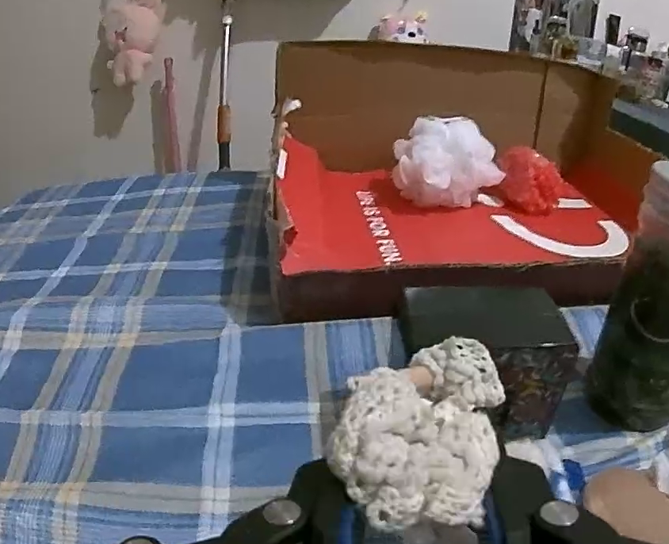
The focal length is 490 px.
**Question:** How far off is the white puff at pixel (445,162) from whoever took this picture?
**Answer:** About 394 mm.

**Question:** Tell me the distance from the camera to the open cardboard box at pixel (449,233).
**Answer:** About 377 mm.

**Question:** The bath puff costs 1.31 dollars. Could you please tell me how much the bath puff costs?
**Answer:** The bath puff costs 1.31 dollars.

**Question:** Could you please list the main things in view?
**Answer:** In view are an open cardboard box, a white puff, a red puff, a small dark box, a dark bottle-like container, a plaid cloth, a pink plush toy and a gripper with crocheted covers.

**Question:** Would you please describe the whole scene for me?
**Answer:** An open cardboard box with a red interior sits on a blue plaid cloth, holding a white puff and a red puff. A small dark box and a dark container stand in front of it, near a gripper with cream crocheted covers. A pink plush toy hangs on the wall behind.

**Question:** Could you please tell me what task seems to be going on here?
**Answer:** The gripper may be moving puffs into or out of the open box, though the photo alone does not make this certain.

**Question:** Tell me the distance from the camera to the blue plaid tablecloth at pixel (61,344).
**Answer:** About 256 mm.

